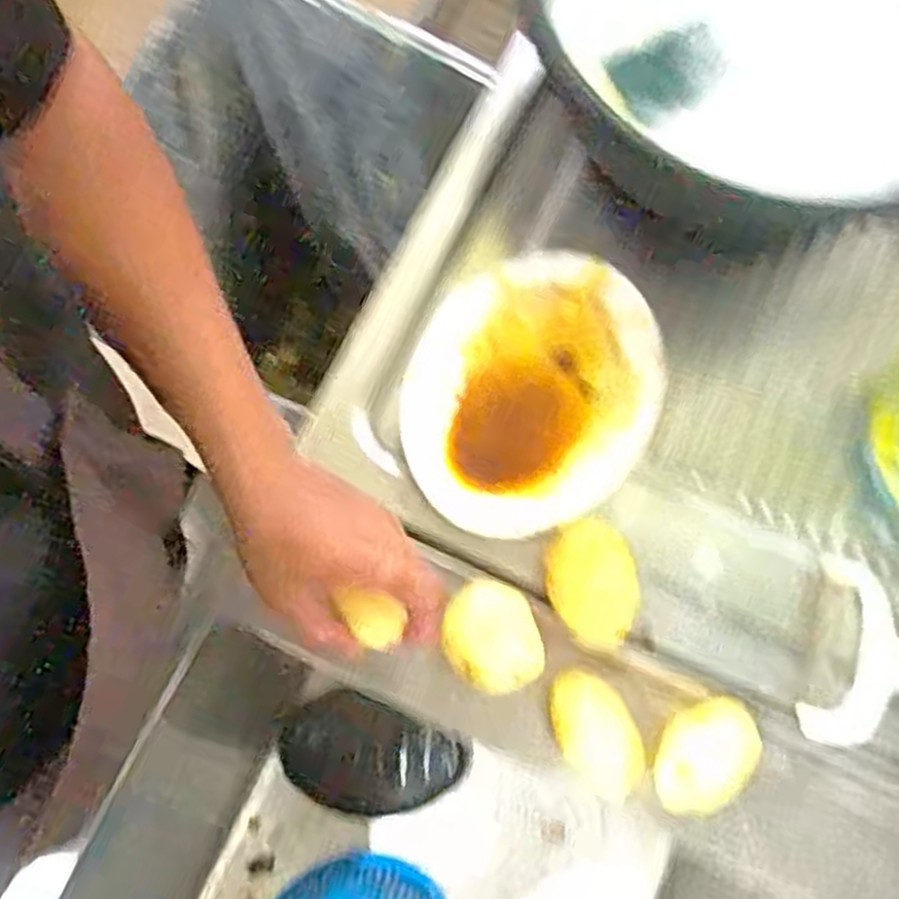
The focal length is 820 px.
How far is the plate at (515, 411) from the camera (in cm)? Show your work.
Edge pixels: (531, 253), (531, 537)
Physical span ≈ 20.8 cm
Span in the image = 537 − 253 = 284 px
Depth = focal length × physical span / span in the image = 820 × 20.8 / 284 = 60.1 cm
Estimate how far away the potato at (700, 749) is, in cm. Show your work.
Edge pixels: (706, 698), (706, 815)
Physical span ≈ 7.5 cm
Span in the image = 815 − 698 = 117 px
Depth = focal length × physical span / span in the image = 820 × 7.5 / 117 = 52.6 cm
